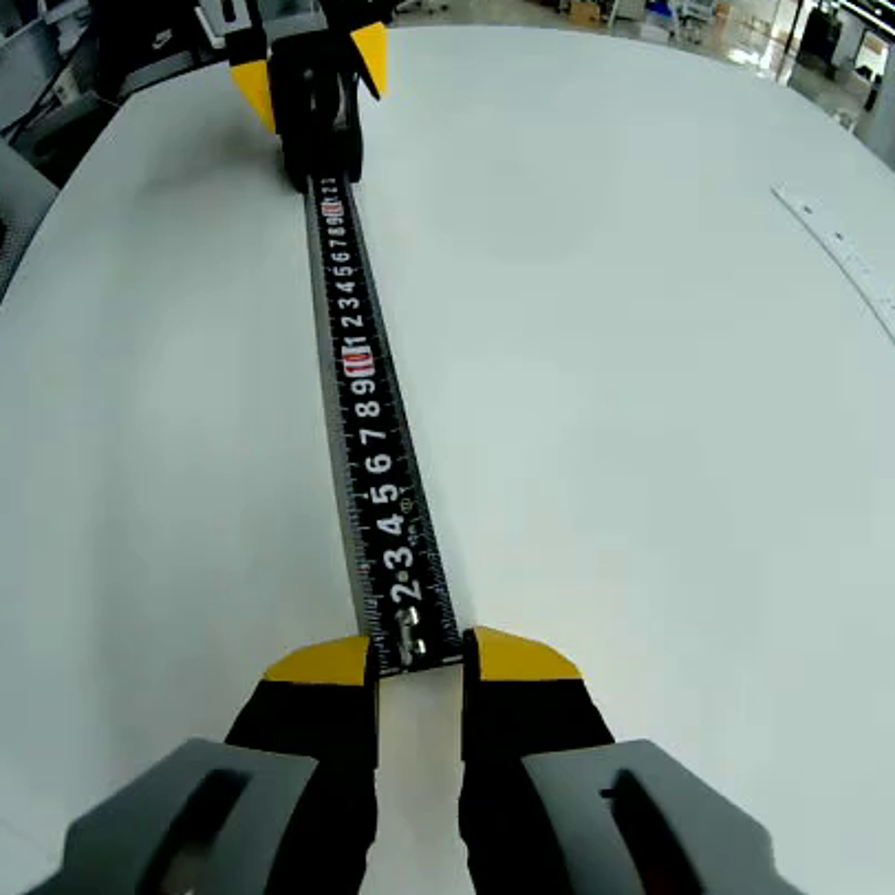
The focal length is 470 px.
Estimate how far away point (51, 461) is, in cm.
15.6
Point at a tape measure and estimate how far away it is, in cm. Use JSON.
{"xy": [395, 558], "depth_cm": 12.4}
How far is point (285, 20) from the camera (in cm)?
78.3
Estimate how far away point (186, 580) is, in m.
0.135
